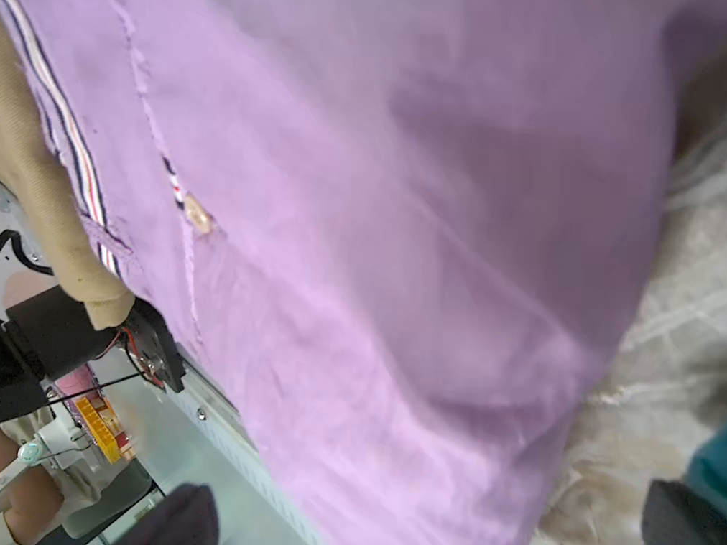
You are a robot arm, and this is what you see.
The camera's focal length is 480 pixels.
Q: i need the depth for the surface at (434, 401)
Use a full sentence.
A: Seen from the camera, the surface at (434, 401) lies at a depth of 95 mm.
Q: Depth-wise, how much farther is the surface at (85, 258) than the surface at (289, 338)? Use a full sentence.
A: Along the depth axis, the surface at (85, 258) lies beyond the surface at (289, 338) by 177 mm.
Q: The surface at (5, 63) is how far from the surface at (5, 196)? Use a full sentence.
A: Measured point to point, the surface at (5, 196) and the surface at (5, 63) are 474 mm apart.
Q: distance from camera to the surface at (187, 429)? Use a full sentence.
A: From where the picture was taken, the surface at (187, 429) is about 491 mm away.
